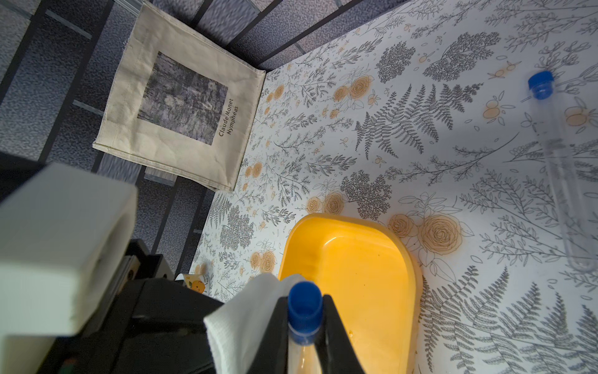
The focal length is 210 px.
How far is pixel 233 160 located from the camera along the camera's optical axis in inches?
22.86

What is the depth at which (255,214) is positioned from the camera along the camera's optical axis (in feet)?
1.534

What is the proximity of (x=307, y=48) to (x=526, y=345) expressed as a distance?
1.965 ft

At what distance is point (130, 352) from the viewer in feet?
0.283

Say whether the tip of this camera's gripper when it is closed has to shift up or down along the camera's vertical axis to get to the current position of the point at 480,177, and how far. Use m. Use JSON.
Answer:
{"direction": "up", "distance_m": 0.061}

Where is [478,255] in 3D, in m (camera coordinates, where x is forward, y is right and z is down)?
(0.197, 0.167, 0.059)

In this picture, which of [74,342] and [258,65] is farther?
[258,65]

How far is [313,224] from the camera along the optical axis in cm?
27.4

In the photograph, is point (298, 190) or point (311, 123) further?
point (311, 123)

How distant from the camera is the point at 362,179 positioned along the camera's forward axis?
0.306 m

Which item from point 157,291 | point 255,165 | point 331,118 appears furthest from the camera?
point 255,165

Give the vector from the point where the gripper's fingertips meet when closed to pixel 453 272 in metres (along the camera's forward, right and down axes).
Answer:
(0.111, 0.149, 0.026)

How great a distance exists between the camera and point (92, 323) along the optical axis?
87 mm

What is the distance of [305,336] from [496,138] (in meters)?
0.256

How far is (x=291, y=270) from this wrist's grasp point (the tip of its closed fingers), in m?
0.196

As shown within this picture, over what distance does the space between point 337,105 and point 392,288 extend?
0.290 m

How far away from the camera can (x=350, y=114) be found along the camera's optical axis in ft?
1.166

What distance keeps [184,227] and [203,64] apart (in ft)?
1.500

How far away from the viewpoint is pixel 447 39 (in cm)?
27.4

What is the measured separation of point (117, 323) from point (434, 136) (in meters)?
0.310

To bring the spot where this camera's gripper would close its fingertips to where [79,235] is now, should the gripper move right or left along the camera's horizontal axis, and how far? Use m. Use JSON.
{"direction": "left", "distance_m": 0.051}

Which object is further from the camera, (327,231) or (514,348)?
(327,231)

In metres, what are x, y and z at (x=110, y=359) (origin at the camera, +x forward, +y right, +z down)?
(0.081, -0.074, 0.062)

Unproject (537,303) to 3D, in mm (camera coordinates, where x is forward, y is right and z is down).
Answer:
(165, 187, 85)

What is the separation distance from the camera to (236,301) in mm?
98

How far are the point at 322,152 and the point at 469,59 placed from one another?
8.76 inches

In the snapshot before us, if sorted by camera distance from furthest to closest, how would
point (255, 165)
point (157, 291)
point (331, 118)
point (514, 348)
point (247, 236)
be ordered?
point (255, 165)
point (247, 236)
point (331, 118)
point (514, 348)
point (157, 291)
